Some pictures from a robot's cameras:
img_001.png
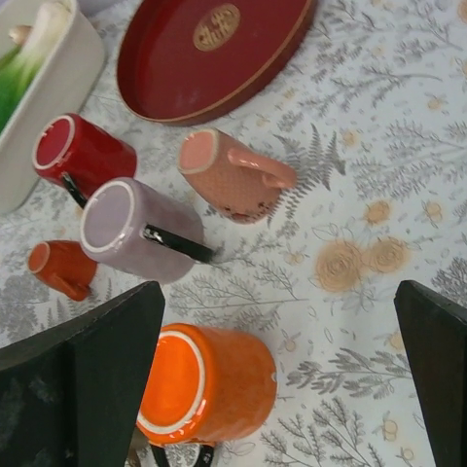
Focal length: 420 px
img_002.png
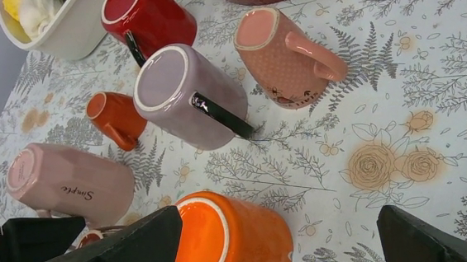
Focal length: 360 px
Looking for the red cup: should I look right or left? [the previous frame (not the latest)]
left

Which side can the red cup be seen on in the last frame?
left

